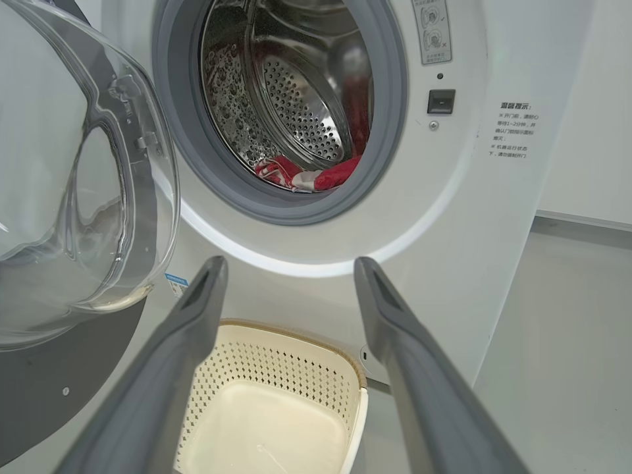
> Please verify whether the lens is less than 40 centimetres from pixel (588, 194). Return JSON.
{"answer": false}
